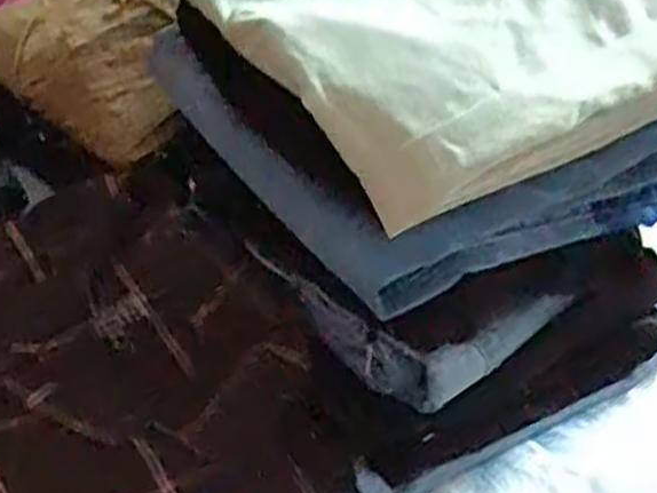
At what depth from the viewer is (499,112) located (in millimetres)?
417

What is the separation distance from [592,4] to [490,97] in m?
0.100

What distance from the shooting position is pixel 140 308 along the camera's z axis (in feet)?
1.891

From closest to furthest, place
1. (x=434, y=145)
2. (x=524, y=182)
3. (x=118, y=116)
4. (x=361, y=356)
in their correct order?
(x=434, y=145) < (x=524, y=182) < (x=361, y=356) < (x=118, y=116)

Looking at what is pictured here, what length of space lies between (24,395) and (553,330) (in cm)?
31.7

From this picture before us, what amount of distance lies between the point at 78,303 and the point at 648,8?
37.9 cm

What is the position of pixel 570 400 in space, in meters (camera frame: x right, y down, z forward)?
(0.146, 0.093, 0.574)

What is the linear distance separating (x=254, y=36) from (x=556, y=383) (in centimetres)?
28.3

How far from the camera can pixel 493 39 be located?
44.6 centimetres

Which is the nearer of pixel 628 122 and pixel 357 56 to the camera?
pixel 357 56

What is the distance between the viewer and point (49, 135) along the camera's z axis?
663mm

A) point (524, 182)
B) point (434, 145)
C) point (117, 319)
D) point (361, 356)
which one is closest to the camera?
point (434, 145)

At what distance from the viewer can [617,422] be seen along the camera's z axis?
570 millimetres

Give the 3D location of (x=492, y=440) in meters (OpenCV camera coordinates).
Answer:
(0.095, 0.114, 0.552)

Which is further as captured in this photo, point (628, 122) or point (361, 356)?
point (361, 356)

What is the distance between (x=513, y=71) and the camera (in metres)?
0.439

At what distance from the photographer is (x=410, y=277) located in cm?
44.8

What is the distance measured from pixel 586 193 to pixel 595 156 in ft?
0.072

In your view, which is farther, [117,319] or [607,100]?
[117,319]

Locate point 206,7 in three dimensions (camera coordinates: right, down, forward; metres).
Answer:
(-0.062, -0.123, 0.457)

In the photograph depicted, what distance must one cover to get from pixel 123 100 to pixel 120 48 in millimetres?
38

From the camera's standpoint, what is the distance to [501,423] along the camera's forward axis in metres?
0.553

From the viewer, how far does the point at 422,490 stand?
528 mm
